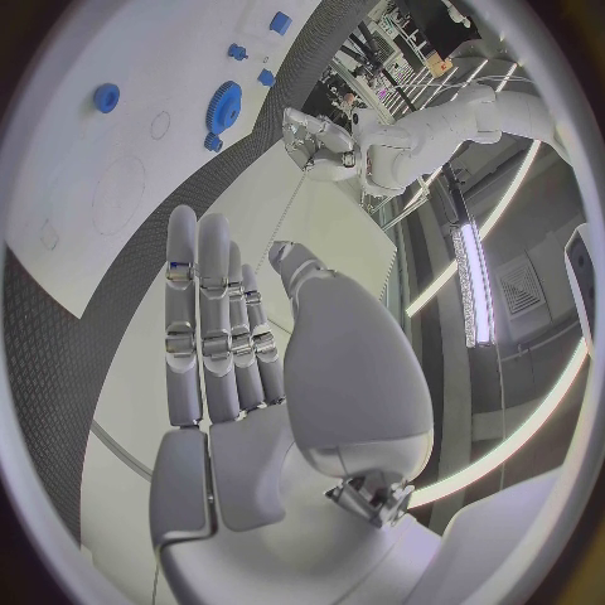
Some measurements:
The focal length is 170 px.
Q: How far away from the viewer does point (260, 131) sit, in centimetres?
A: 34.4
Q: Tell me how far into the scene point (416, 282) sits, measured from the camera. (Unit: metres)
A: 2.051
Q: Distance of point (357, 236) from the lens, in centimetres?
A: 115.3
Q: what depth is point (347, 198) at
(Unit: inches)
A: 42.5
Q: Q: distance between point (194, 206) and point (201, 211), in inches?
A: 1.8
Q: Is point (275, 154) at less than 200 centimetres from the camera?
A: yes
